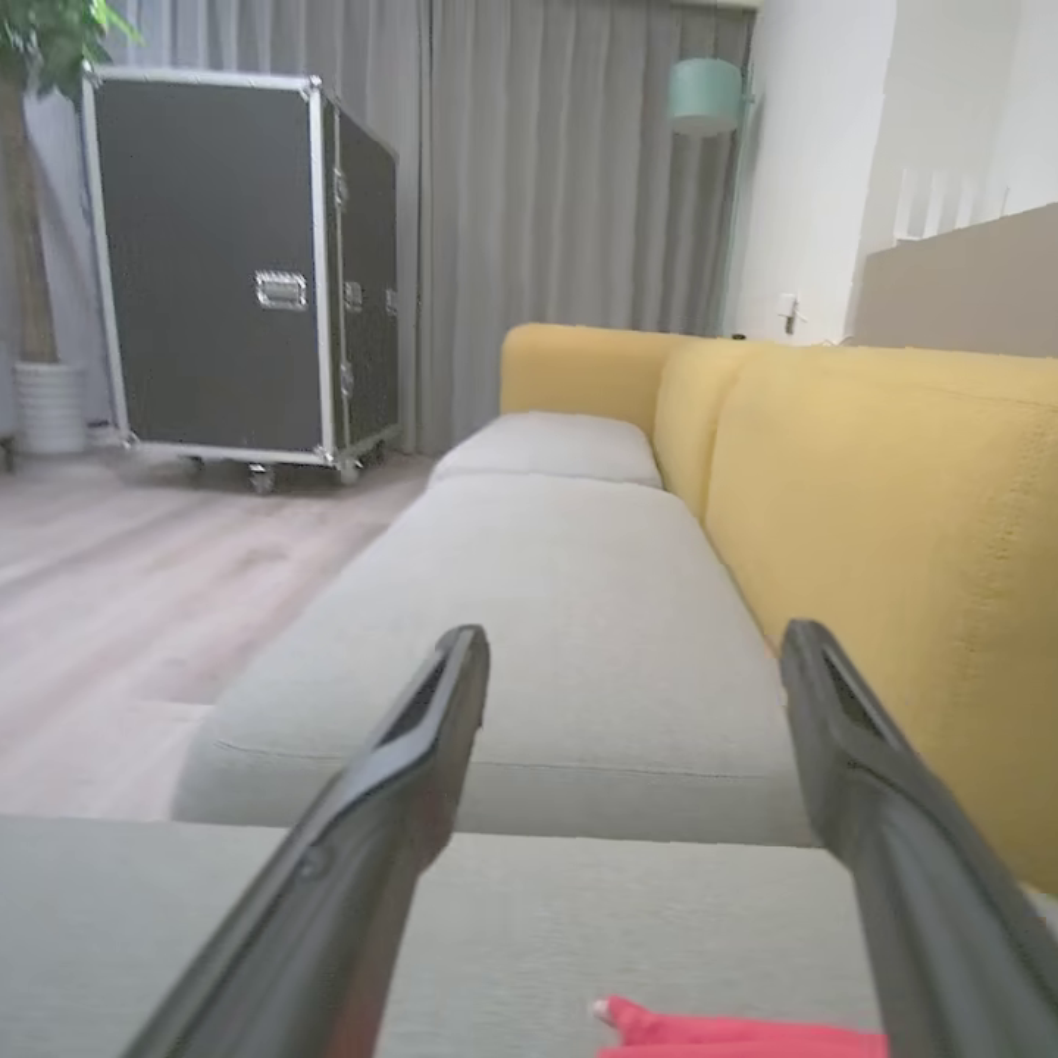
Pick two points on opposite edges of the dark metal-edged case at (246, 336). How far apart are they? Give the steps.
Physical size ≈ 127.3 cm
Edges: (236, 74), (253, 484)
Apparent size = √((253 − 236)² + (484 − 74)²) = 410 px
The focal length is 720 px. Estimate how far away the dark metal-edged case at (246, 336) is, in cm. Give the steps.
Depth = focal length × physical size ÷ apparent size = 720 × 127.3 ÷ 410 = 223.6 cm
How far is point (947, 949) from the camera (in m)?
0.06
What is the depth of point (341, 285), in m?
2.46
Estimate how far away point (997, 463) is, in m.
0.52
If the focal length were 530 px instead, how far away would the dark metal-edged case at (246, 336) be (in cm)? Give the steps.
Depth = focal length × physical size ÷ apparent size = 530 × 127.3 ÷ 410 = 164.6 cm
